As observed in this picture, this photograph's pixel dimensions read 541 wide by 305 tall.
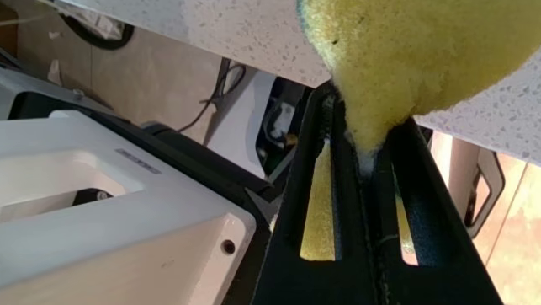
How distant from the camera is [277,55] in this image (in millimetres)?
321

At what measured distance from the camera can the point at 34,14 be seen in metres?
1.648

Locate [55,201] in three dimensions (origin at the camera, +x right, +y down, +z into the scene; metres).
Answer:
(-0.158, 0.035, 0.412)

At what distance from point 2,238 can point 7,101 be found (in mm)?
239

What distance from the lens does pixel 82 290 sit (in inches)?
11.30

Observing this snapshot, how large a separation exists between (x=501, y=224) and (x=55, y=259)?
115.1cm

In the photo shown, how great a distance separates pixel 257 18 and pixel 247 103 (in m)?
0.816

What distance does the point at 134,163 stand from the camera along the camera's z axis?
42.1 centimetres

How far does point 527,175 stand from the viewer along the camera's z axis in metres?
1.168

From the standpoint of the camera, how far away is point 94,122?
46.3 centimetres

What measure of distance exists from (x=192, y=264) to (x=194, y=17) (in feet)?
0.563

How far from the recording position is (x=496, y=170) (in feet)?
3.154

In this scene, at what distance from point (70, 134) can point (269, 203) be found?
6.51 inches

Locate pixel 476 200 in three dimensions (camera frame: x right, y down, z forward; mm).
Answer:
(389, 91, 1011)

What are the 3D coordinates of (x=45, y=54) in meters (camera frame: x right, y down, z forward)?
(-0.688, -0.303, 1.693)

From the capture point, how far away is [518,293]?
48.80 inches

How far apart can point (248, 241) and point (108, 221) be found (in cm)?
12.4

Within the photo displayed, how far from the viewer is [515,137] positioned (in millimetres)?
272
